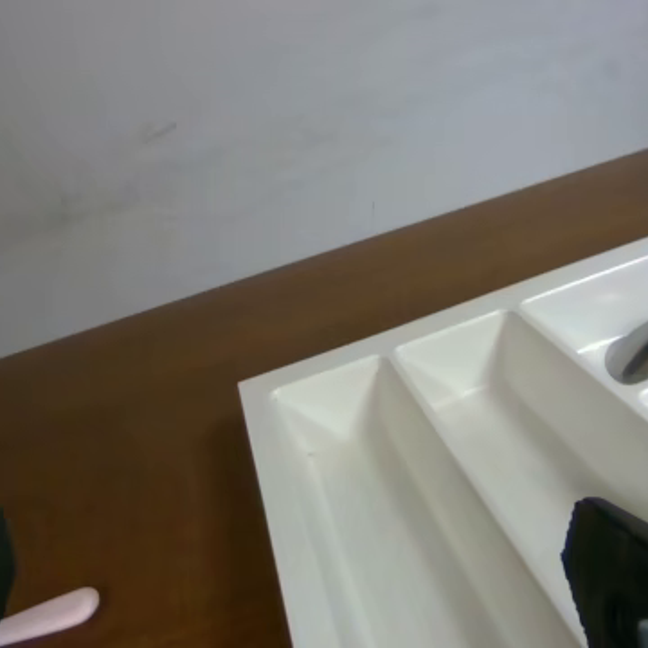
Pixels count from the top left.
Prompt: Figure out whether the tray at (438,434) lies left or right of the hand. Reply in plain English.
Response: Confirmed: right.

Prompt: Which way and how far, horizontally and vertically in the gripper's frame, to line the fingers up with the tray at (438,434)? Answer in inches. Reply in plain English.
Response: It's 2.9 in right and 4.3 in down.

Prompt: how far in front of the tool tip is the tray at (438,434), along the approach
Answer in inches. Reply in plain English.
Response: Around 6.9 in forward.

